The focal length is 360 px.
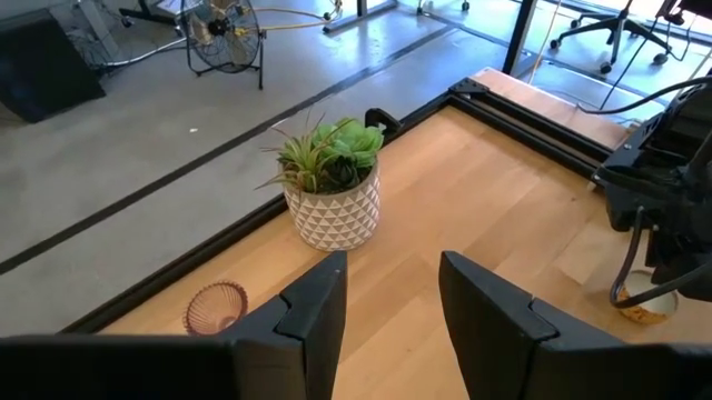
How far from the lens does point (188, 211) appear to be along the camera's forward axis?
174.8 centimetres

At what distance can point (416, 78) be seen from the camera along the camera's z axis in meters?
2.440

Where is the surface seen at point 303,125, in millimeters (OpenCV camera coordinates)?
(-336, -472, 2157)

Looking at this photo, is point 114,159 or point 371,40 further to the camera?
point 371,40

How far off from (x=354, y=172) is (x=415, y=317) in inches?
7.84

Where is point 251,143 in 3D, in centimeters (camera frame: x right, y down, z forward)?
(-61.6, -34.4, 206.6)

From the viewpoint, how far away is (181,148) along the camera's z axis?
2.066 metres

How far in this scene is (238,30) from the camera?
2.231 metres

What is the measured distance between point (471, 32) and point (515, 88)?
242.8 centimetres

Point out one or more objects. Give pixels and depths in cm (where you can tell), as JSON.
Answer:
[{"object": "fan", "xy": [223, 27], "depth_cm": 226.8}, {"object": "green plant", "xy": [323, 162], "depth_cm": 42.6}, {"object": "pinkish-purple glass holder", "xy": [215, 308]}]

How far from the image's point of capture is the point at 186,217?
5.667 ft

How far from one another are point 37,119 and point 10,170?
454 mm

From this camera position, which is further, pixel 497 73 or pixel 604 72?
pixel 604 72

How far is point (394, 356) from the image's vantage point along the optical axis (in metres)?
0.428

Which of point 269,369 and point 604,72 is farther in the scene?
point 604,72

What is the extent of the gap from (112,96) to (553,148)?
280.1cm

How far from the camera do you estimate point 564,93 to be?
2214 mm

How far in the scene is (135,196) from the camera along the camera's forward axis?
1.831 m
